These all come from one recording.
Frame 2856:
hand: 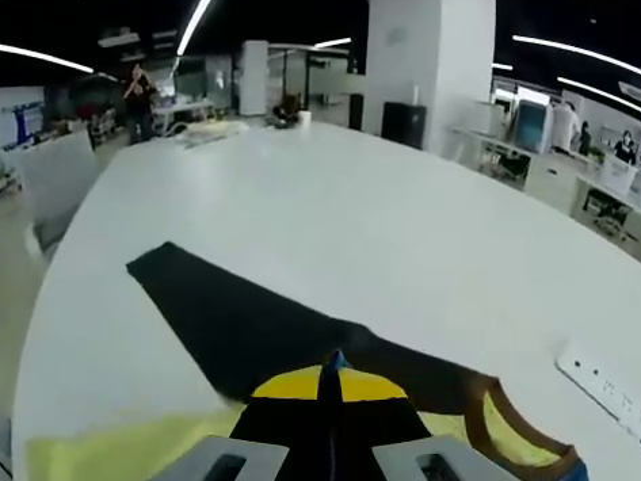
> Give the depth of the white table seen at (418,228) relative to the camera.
49 cm.
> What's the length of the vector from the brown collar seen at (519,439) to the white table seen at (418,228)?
38 cm.
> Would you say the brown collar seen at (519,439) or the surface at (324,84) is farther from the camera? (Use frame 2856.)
The surface at (324,84).
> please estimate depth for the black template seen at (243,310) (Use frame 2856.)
30 cm.
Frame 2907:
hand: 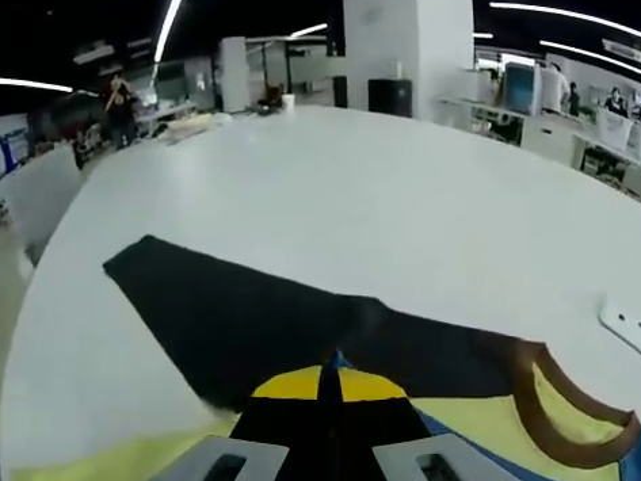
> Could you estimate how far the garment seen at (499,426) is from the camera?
13 cm.
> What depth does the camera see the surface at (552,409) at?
12 cm.
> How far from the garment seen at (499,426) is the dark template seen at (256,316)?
20 cm.
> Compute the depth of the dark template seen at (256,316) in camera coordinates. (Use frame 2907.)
23 cm.
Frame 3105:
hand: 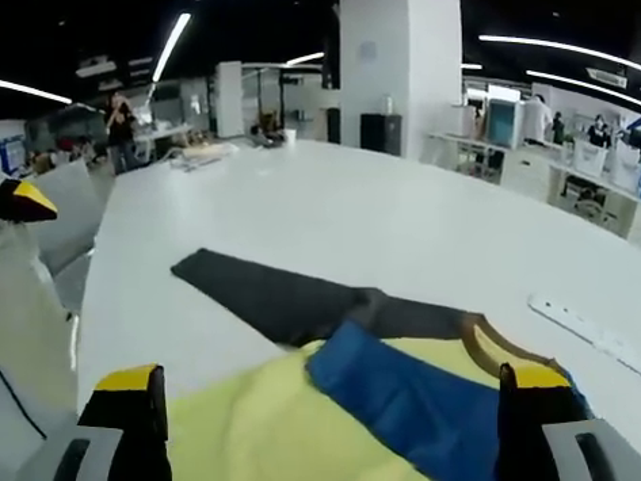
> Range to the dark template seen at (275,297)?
39 cm.
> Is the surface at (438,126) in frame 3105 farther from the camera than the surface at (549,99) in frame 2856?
No.
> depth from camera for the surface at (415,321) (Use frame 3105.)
33 cm.
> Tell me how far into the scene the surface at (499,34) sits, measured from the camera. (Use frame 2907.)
414 cm.
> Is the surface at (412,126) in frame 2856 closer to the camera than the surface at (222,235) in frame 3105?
No.
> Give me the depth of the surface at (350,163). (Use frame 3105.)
111 cm.
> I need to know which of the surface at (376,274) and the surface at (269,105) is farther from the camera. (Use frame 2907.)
The surface at (269,105).
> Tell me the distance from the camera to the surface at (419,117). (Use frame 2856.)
237 cm.
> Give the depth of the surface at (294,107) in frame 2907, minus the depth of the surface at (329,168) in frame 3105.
43 cm.
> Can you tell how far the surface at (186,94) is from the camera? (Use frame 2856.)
567 cm.
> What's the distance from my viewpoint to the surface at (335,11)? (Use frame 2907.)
257 cm.
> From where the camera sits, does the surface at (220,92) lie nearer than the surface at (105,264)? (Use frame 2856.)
No.
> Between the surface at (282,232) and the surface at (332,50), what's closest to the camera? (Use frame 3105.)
The surface at (282,232).
